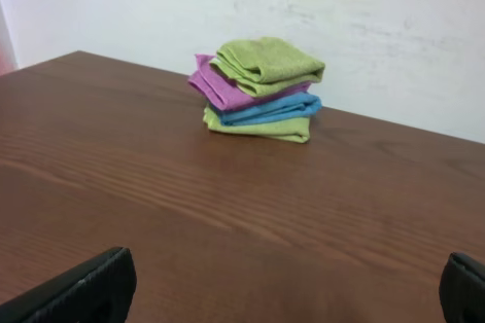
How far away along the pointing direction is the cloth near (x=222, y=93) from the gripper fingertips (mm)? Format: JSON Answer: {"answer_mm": 361}
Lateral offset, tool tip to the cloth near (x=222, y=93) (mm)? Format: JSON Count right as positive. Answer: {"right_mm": -85}
